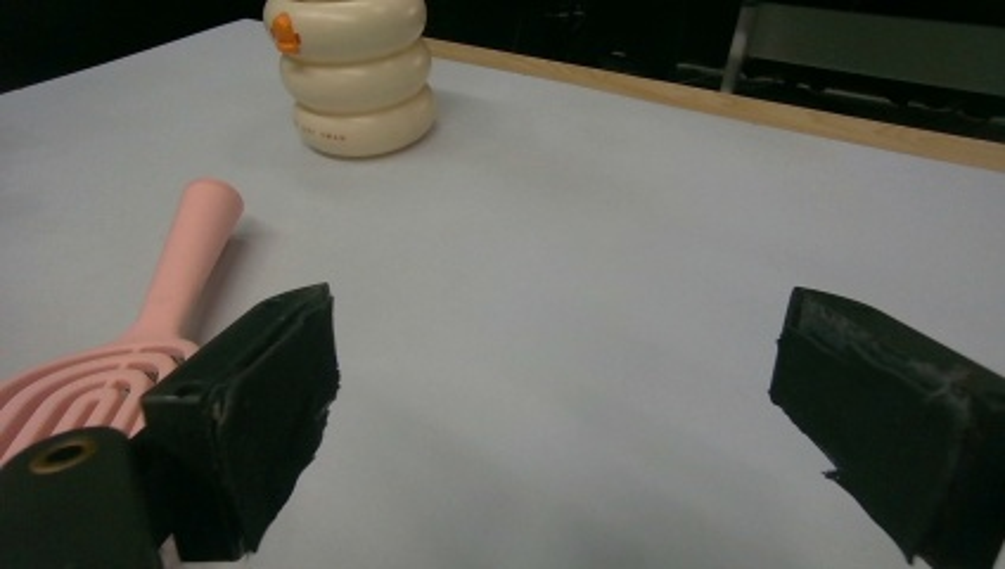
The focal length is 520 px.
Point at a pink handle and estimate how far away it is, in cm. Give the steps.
Position in the image: (212, 207)
Opposite edges: (161, 255), (208, 278)
Span in pixels = √((208 - 161)² + (278 - 255)²) = 52 px
True span ≈ 2.4 cm
Distance from the camera = focal length × true span / span in pixels = 520 × 2.4 / 52 = 24.0 cm
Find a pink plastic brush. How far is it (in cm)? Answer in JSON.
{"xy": [81, 392], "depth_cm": 18.6}
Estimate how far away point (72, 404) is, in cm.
18.3
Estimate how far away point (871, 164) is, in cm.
33.7
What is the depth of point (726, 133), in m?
0.375
